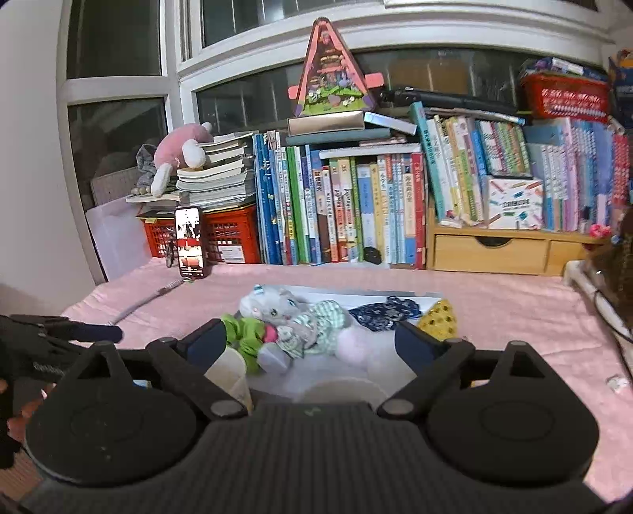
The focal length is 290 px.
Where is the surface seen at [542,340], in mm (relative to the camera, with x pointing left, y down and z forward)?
(-316, 122, 302)

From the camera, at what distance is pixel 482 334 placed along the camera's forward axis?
35.0cm

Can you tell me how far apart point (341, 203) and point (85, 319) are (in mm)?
610

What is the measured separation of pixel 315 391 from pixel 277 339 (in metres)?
0.15

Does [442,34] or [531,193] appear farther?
[442,34]

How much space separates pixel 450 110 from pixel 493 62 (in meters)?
0.31

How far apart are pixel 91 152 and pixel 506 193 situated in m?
0.96

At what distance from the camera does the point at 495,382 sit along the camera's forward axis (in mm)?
57

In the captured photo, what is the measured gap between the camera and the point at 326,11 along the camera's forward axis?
1.832 feet

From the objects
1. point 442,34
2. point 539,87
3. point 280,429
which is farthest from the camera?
point 442,34

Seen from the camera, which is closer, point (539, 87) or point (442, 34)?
point (539, 87)

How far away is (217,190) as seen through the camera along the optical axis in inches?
24.02

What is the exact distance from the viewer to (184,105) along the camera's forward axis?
2.720 ft

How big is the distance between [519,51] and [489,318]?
0.63 meters

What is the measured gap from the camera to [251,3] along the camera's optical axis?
69.5 cm

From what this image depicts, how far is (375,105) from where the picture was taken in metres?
0.55

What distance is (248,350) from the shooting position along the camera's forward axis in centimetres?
33.9

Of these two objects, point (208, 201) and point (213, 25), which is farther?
point (213, 25)

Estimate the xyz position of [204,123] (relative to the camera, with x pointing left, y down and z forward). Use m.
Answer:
(0.308, -0.365, 0.740)

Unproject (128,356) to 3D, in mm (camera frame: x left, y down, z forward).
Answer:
(58, 32, 75)

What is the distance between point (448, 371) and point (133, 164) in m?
0.91

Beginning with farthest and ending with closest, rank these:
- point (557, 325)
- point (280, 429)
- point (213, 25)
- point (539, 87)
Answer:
1. point (213, 25)
2. point (539, 87)
3. point (557, 325)
4. point (280, 429)

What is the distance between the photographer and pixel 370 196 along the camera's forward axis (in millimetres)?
589
